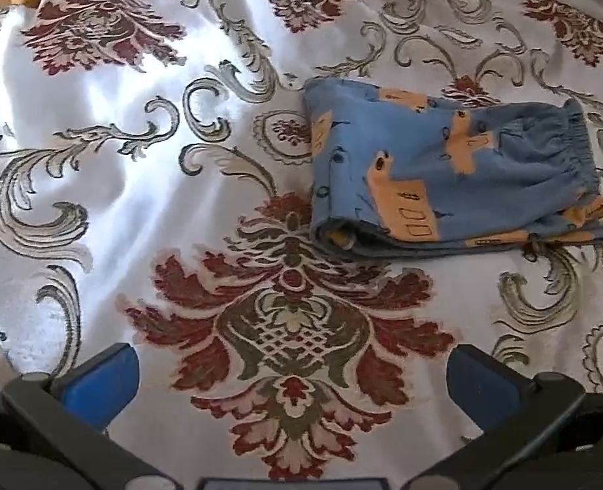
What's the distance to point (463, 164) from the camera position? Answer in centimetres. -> 31.1
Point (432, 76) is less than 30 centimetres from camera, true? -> No
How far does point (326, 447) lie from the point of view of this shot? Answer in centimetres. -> 19.5
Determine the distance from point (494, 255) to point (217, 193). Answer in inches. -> 7.3
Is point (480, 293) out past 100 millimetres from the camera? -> Yes
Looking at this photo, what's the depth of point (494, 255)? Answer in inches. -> 11.4
